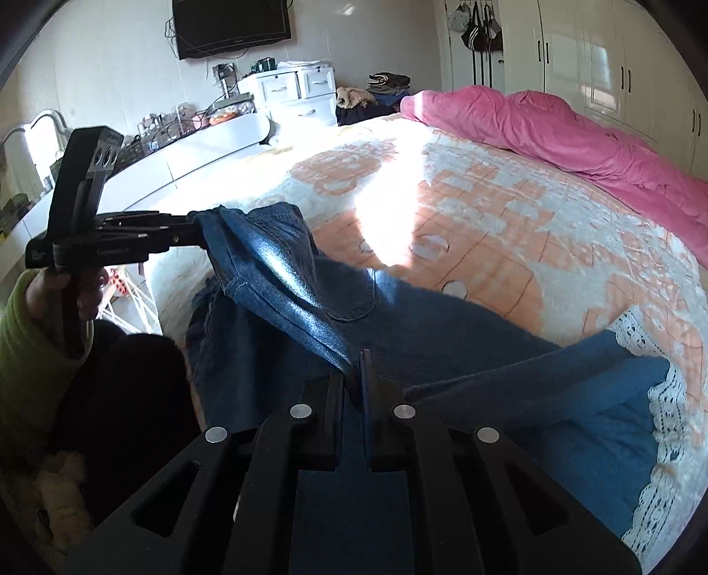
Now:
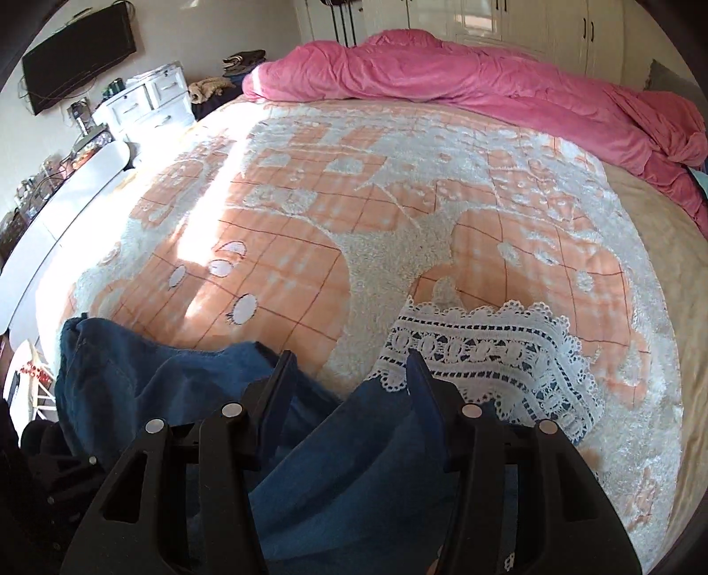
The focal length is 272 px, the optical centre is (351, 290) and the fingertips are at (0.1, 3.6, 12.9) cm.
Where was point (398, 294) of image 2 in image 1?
[575, 317]
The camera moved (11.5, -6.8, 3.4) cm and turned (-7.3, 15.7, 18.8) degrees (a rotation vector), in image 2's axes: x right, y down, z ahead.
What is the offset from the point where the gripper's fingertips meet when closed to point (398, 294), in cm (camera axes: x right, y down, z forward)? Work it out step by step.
Match in image 1: (575, 317)
Lens distortion: too large to triangulate
Estimated depth ≈ 21.4 cm
Right of the camera = (x - centre x) × depth / focal length = (398 - 351) × 21.4 / 272 = 3.7 cm
Down from the camera = (y - centre y) × depth / focal length = (294 - 290) × 21.4 / 272 = 0.3 cm
Offset = (right, down, depth) - fingertips = (3.7, 0.3, 21.4) - (0.1, 3.6, 12.9) = (3.6, -3.3, 8.5) cm
Between the fingers? no
